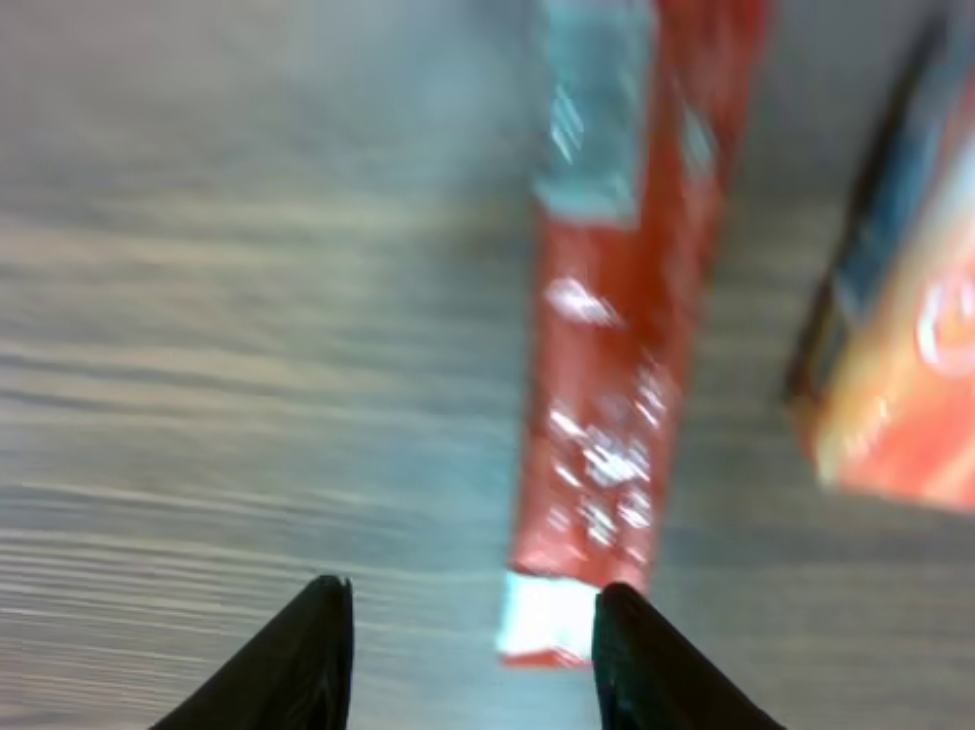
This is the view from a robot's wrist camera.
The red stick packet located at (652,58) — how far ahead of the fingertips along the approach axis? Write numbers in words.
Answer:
Four centimetres
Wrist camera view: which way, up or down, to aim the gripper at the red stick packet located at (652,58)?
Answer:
Up
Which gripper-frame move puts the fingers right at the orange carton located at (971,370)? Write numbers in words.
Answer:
Right by seven centimetres / up by three centimetres / forward by two centimetres
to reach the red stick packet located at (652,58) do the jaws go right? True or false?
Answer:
True
